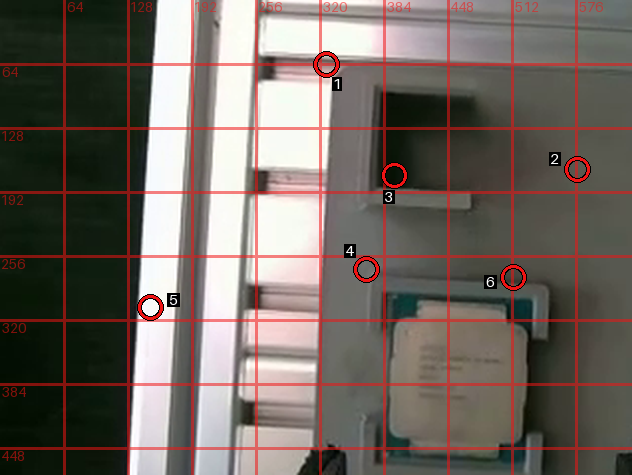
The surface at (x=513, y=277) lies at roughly 26 cm from the camera.
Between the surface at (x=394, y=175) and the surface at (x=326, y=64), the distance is 5 cm.
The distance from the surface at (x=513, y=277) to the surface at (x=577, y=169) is 4 cm.
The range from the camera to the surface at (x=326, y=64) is 28 cm.
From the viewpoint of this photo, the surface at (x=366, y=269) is 27 cm away.
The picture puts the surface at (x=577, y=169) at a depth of 26 cm.
